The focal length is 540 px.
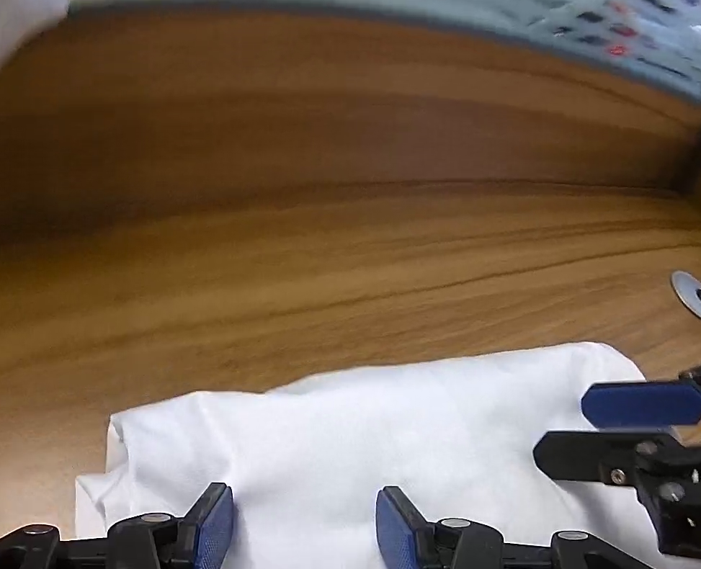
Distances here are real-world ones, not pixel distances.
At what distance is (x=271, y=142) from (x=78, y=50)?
0.447ft

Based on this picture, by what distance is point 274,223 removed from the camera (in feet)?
1.13

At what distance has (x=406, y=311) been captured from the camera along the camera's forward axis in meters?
0.32

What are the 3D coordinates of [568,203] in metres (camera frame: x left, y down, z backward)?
(-0.203, -0.080, -0.477)

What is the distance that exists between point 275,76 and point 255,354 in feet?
0.54

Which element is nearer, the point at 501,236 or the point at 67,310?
the point at 67,310

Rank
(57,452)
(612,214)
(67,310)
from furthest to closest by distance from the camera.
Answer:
(612,214), (67,310), (57,452)

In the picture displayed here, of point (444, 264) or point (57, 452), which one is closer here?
point (57, 452)

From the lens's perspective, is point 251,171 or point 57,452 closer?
point 57,452

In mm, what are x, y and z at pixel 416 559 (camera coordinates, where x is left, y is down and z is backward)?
(-14, 54, -97)

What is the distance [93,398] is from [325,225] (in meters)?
0.19

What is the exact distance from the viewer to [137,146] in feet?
0.97

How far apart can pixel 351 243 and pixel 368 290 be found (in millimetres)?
42

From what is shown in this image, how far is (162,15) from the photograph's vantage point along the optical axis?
0.25 metres

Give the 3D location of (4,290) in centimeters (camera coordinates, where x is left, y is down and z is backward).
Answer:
(19.0, -0.3, -25.6)

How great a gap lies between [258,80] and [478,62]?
6.36 inches

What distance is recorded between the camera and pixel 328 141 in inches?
14.14

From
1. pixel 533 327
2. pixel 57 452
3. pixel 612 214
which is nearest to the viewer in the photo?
pixel 57 452

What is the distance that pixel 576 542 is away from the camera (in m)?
0.09

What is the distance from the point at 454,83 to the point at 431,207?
0.10m

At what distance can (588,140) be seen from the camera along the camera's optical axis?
475 millimetres

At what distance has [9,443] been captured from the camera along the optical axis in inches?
7.87

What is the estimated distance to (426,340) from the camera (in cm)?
30.8
